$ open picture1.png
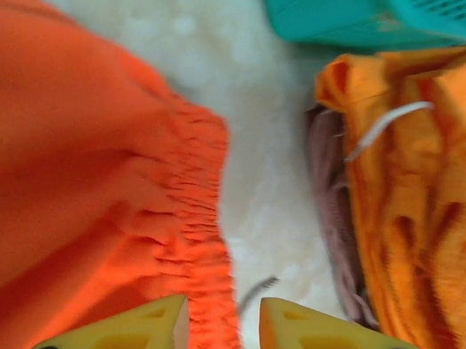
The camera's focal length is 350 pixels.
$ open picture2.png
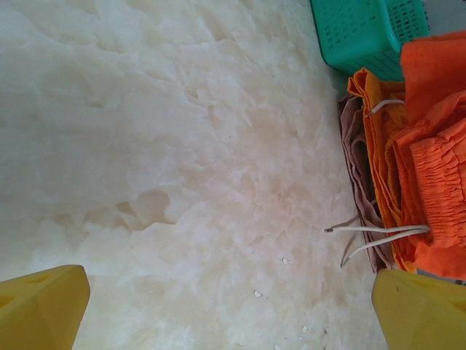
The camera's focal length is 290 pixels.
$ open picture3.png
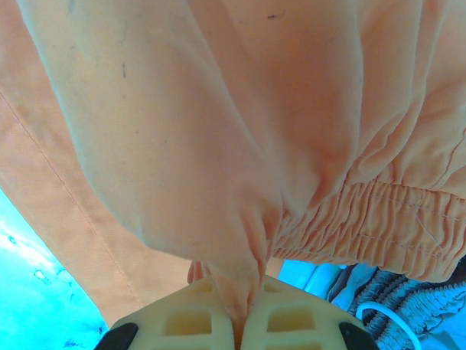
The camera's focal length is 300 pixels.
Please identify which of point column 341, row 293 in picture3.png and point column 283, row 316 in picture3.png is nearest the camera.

Point column 283, row 316 in picture3.png

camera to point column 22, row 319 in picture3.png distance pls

15.3 centimetres

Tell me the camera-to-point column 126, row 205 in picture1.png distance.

13.8 centimetres

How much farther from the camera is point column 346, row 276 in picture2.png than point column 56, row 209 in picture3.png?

22.5 centimetres

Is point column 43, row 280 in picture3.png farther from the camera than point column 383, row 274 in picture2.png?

Yes

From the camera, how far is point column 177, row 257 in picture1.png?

15.2 centimetres

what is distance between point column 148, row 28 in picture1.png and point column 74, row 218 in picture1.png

12.9 centimetres

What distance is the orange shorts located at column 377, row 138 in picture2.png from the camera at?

40.3 centimetres

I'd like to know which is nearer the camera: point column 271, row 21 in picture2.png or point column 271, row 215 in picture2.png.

Point column 271, row 215 in picture2.png

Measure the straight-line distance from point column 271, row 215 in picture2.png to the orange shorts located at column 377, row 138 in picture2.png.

22.4 centimetres

